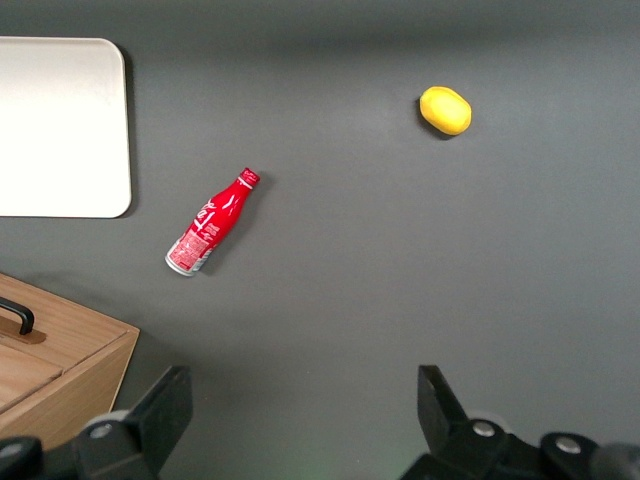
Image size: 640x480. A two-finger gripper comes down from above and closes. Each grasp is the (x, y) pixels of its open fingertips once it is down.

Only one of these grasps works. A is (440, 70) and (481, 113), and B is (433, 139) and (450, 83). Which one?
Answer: B

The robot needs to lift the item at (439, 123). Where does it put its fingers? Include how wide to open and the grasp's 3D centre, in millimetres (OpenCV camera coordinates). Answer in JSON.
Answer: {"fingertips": [[425, 130], [461, 94]], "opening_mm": 75, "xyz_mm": [181, -195, 582]}

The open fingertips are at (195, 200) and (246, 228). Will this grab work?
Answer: Yes

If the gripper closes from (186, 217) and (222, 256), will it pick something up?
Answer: Yes

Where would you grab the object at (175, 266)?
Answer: [[197, 207], [234, 237]]

